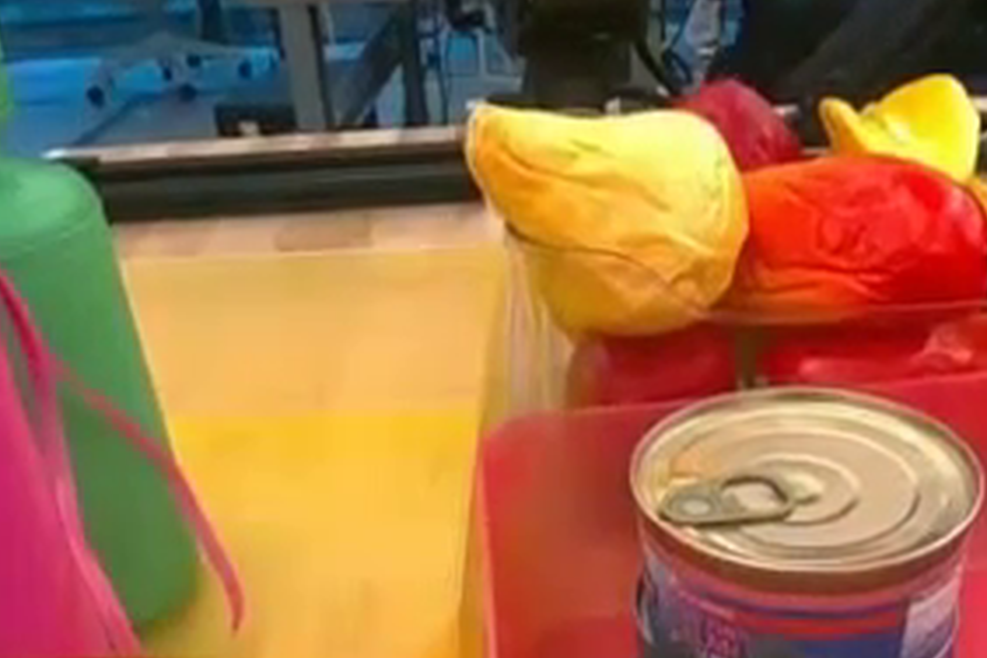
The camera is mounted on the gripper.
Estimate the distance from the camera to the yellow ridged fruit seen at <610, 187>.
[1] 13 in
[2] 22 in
1
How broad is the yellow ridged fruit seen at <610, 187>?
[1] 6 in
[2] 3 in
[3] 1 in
2
